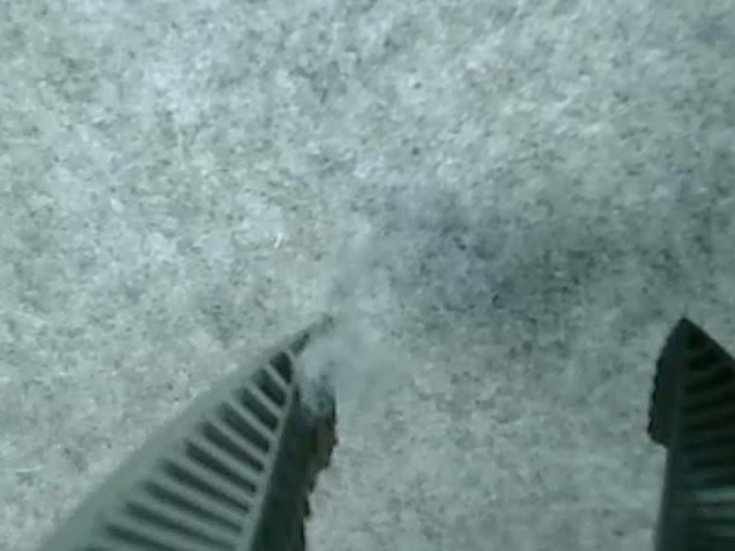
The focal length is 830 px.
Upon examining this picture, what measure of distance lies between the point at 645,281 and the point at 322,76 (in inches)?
2.65

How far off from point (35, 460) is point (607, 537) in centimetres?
12.2

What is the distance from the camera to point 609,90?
127 mm

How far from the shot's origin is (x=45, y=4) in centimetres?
12.6

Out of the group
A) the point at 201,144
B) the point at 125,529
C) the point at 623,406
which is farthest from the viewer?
the point at 623,406

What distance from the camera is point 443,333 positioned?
15.6 cm

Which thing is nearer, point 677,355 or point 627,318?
point 677,355

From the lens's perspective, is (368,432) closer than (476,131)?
No

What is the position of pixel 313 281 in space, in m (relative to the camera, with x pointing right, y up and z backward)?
(-0.010, -0.001, -0.151)

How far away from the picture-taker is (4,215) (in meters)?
0.147

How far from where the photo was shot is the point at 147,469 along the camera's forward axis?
9.6 cm

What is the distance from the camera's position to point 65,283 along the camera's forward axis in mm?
154

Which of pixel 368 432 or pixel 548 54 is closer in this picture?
pixel 548 54

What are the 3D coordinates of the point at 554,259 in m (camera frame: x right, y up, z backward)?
(0.033, 0.003, -0.145)

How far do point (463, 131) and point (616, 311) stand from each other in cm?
4.6

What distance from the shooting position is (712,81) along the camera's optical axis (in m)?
0.125

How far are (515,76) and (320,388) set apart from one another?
56 millimetres

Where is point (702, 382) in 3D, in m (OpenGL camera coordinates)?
(0.043, -0.014, -0.107)

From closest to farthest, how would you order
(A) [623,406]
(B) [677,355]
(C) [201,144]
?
1. (B) [677,355]
2. (C) [201,144]
3. (A) [623,406]

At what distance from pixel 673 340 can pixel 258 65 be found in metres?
0.075

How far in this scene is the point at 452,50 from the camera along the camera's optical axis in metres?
0.126

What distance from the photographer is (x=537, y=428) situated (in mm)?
167

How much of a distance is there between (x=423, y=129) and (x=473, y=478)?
80 millimetres
